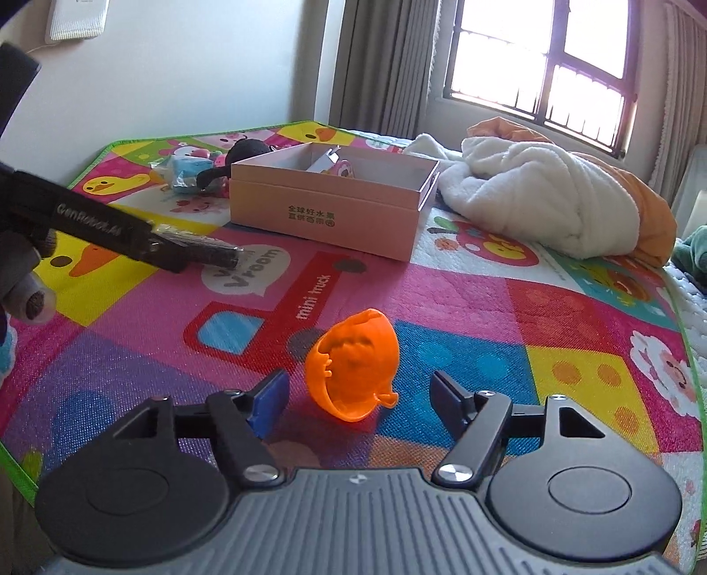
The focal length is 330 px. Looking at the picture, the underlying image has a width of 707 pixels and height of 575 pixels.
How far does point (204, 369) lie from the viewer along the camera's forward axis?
16.3 centimetres

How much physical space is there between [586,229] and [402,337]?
37.4 cm

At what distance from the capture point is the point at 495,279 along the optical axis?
294mm

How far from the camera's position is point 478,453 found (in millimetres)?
63

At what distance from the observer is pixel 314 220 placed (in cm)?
30.2

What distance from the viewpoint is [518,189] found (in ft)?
1.28

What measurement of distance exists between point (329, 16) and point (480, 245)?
55.96 inches

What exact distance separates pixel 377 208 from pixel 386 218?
0.01 meters

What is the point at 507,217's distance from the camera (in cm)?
39.4

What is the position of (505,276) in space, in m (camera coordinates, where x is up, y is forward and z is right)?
(0.022, 0.301, 0.145)

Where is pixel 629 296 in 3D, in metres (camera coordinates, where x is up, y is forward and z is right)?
(0.003, 0.331, 0.363)

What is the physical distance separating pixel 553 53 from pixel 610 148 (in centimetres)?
79.6

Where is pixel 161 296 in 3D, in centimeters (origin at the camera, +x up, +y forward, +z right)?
(0.1, 20.8, -14.2)

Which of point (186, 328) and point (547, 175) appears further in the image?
point (547, 175)

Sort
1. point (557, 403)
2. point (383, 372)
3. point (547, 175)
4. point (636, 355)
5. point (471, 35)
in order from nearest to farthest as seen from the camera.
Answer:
point (557, 403) < point (383, 372) < point (636, 355) < point (547, 175) < point (471, 35)

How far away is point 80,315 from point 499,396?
0.26 m

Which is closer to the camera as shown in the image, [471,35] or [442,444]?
[442,444]

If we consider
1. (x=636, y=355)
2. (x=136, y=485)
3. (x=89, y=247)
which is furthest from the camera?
(x=89, y=247)

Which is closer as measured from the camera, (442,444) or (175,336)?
(442,444)

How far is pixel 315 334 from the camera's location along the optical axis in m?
0.20

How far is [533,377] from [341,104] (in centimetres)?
214.6

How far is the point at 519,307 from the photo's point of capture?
256 millimetres

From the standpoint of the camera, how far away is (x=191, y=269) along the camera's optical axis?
24.5 cm
